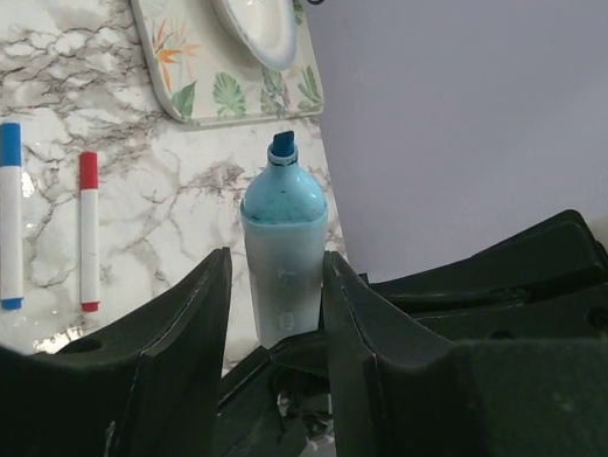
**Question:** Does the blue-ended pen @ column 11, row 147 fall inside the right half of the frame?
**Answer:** No

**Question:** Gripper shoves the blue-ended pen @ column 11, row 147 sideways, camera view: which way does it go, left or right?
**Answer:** Left

